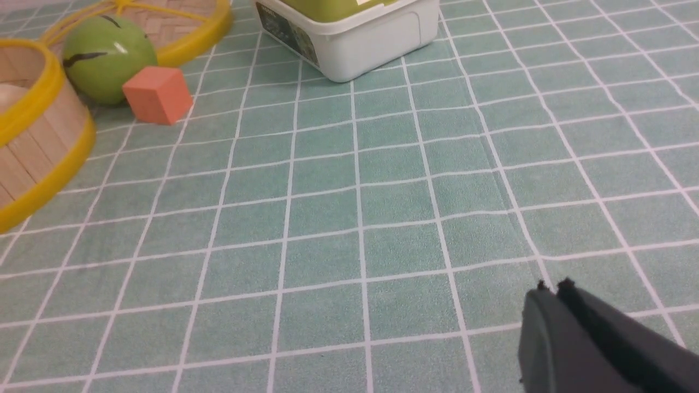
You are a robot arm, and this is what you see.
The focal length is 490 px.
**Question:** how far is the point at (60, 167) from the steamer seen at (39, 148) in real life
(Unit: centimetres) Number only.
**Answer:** 2.3

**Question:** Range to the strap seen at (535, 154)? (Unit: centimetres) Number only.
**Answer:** Not in the image.

